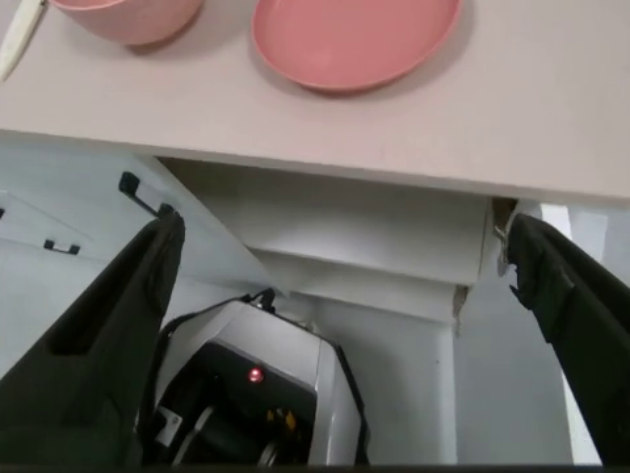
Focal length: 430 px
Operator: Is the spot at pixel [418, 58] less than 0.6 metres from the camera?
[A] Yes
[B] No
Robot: A
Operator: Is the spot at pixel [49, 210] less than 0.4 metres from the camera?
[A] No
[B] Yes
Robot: A
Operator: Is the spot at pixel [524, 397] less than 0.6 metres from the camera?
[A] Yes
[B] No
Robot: A
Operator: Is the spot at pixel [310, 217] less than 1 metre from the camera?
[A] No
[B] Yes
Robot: B
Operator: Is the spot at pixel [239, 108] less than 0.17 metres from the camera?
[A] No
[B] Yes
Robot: A
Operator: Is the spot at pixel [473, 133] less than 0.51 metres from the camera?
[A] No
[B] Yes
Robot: B
